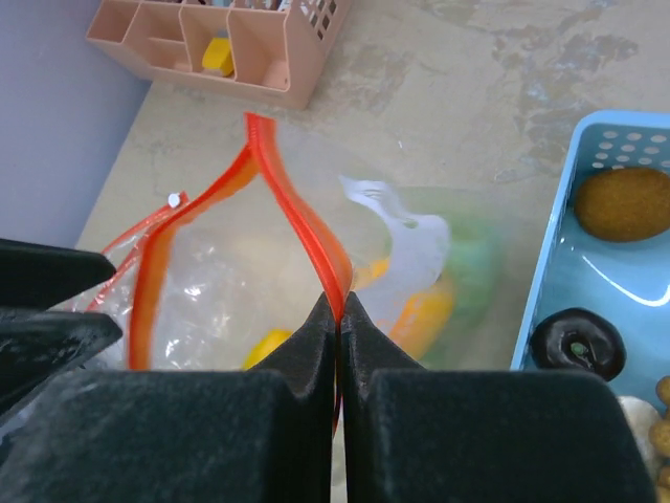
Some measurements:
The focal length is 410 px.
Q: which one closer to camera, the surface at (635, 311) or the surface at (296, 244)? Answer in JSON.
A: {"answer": "surface at (635, 311)"}
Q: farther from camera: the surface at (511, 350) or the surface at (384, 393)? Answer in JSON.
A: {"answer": "surface at (511, 350)"}
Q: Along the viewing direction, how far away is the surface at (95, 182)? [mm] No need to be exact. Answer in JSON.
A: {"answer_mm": 635}
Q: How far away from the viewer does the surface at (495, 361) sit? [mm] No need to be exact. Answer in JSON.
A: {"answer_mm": 355}
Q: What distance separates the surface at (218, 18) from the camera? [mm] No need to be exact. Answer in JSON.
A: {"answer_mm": 479}
